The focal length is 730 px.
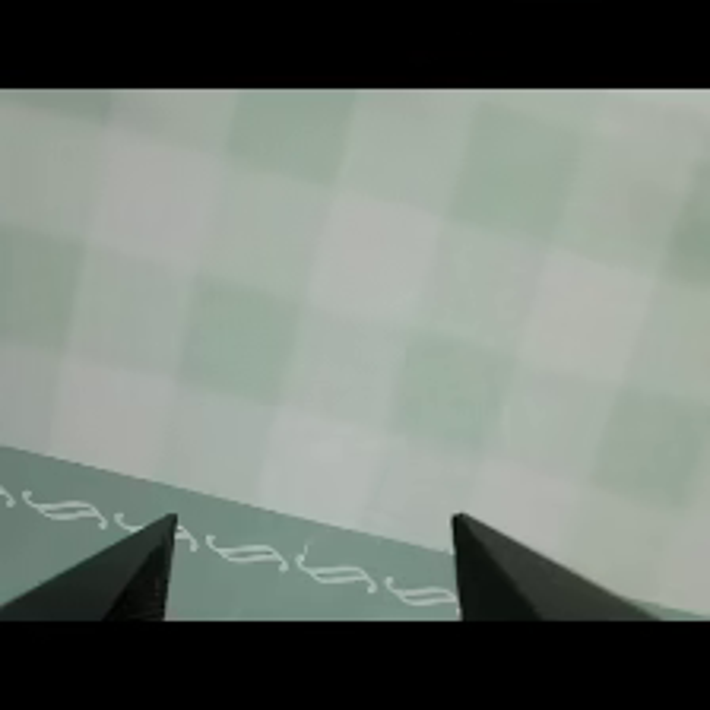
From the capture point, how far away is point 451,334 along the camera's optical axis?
0.264 m

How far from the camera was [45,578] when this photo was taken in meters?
0.279

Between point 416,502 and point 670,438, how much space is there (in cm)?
9.7

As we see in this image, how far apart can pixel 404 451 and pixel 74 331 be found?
128 mm

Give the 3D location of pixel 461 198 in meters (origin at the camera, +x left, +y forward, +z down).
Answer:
(-0.054, 0.255, -0.070)

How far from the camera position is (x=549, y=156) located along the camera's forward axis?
0.253 meters

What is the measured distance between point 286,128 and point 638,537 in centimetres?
20.0

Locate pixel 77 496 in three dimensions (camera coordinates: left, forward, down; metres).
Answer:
(0.087, 0.273, 0.037)

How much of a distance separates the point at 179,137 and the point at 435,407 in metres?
0.132

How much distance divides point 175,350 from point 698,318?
19.0cm

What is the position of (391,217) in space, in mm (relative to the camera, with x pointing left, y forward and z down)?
(-29, 256, -63)

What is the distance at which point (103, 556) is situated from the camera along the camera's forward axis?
0.162 meters

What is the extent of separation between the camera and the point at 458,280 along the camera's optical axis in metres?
0.261

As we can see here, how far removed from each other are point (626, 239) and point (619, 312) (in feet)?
0.085

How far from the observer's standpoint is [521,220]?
0.844ft

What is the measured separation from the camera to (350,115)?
0.819 ft

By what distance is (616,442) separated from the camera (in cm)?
27.2

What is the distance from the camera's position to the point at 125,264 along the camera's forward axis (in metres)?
0.258
